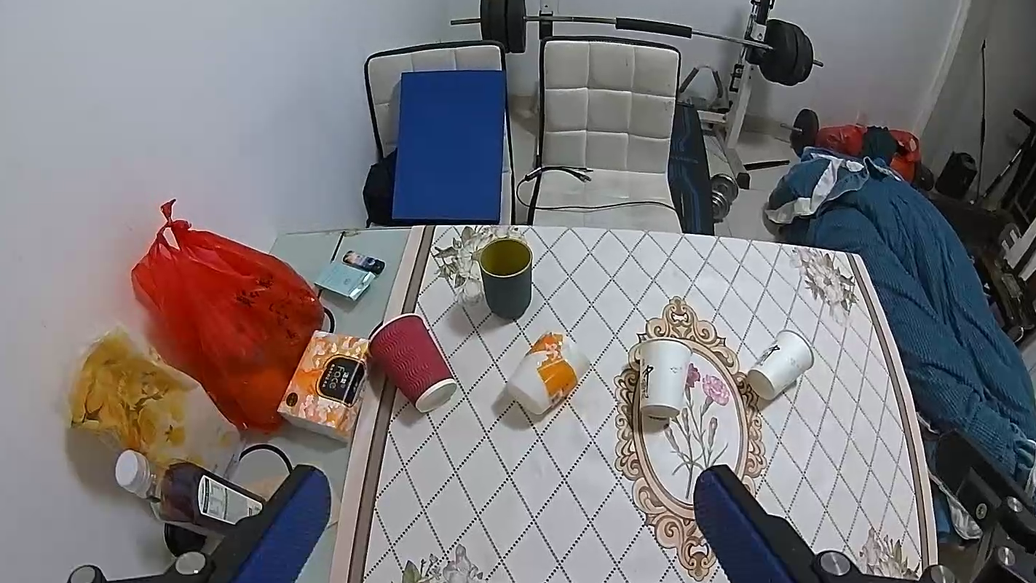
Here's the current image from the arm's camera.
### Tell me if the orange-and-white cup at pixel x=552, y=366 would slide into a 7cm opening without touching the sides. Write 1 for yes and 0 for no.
0

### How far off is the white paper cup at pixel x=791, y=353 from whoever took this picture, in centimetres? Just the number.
52.7

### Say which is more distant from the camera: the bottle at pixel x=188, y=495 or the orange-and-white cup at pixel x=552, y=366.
orange-and-white cup

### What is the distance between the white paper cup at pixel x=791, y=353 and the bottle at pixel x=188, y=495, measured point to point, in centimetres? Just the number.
75.8

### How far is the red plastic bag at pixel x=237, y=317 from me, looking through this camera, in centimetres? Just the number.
50.5

